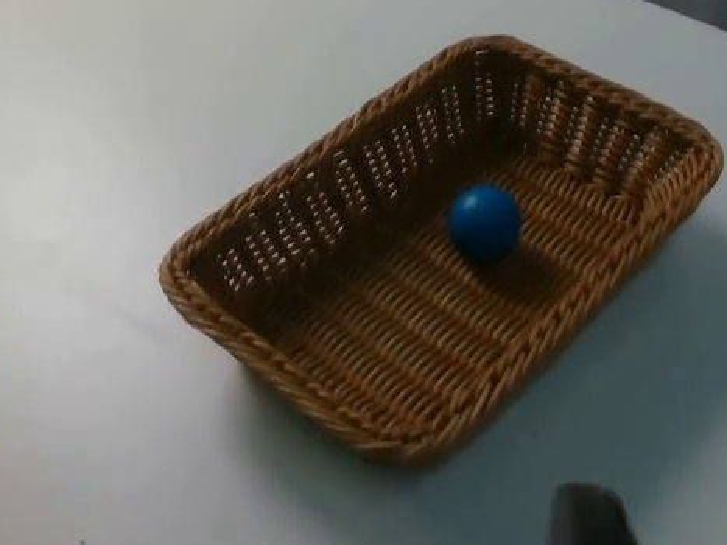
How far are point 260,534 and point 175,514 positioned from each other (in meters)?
0.05

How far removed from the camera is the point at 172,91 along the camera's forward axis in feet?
2.35

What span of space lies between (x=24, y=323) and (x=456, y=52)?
0.32 m

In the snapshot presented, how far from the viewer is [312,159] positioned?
21.95 inches

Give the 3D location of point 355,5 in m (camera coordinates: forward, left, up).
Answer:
(0.786, 0.006, 0.219)

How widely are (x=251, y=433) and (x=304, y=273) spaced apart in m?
0.11

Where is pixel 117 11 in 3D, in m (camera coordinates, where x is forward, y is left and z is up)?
(0.794, 0.201, 0.214)

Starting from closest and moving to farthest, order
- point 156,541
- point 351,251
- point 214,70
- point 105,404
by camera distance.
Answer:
1. point 156,541
2. point 105,404
3. point 351,251
4. point 214,70

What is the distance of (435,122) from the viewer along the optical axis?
619 millimetres

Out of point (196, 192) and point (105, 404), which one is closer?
point (105, 404)

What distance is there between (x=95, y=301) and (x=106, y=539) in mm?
161

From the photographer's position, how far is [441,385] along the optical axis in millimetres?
508

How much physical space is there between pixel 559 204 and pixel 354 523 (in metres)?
0.25

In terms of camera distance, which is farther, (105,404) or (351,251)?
(351,251)

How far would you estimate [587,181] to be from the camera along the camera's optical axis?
612 mm

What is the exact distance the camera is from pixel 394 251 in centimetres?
58.0

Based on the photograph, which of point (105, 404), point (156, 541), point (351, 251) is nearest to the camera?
point (156, 541)

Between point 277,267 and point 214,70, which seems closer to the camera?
point 277,267

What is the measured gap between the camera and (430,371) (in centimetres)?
51.7

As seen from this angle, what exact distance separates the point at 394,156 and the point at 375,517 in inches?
9.30

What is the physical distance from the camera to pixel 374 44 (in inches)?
29.41

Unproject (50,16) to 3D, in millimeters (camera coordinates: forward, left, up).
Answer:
(793, 255, 209)

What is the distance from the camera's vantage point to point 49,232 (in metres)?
0.62
